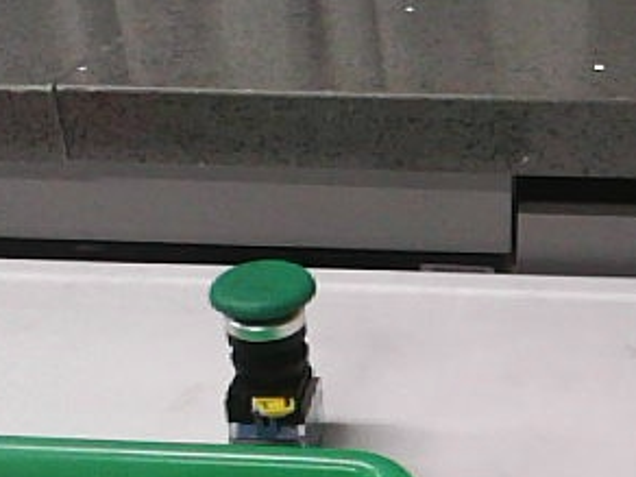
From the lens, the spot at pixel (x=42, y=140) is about 56.1 cm away.
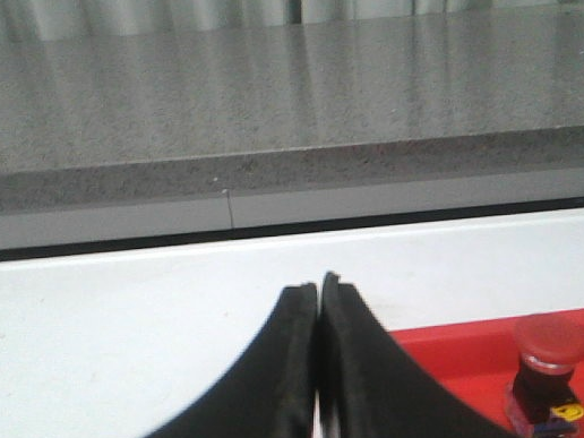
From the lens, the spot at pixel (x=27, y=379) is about 43.2 cm away.
